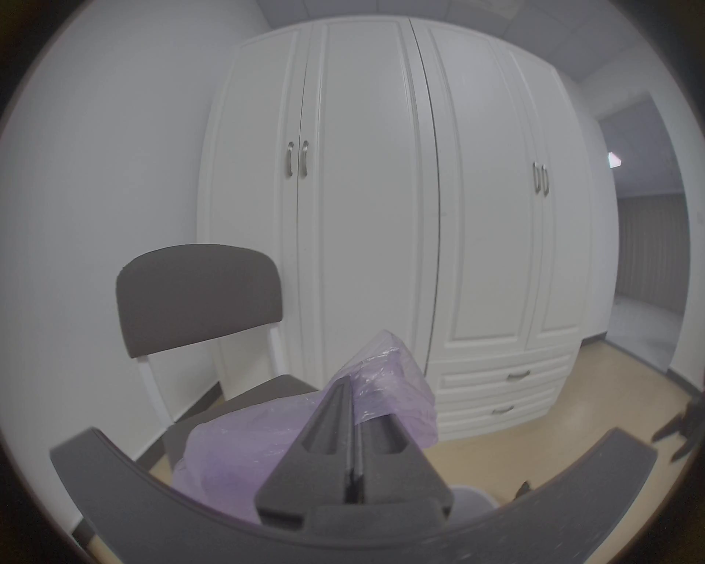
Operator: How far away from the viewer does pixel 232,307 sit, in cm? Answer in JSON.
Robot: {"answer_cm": 38.9}
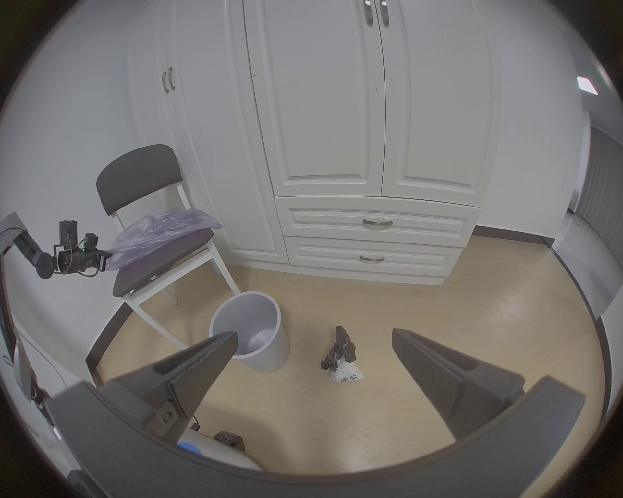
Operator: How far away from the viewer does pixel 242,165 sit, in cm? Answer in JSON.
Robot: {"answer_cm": 58.1}
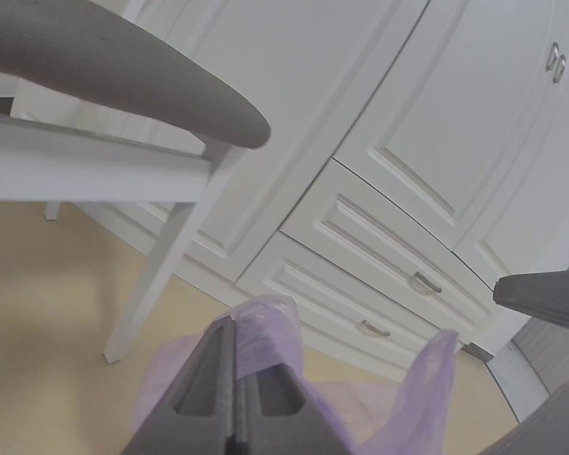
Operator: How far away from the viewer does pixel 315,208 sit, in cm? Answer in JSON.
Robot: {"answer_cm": 49.8}
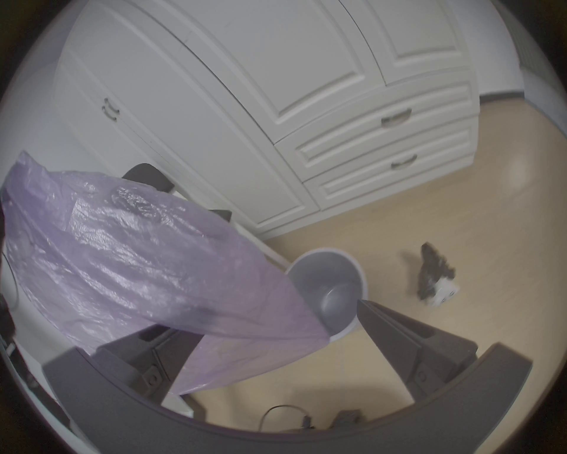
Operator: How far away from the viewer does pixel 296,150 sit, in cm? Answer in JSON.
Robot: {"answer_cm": 48.3}
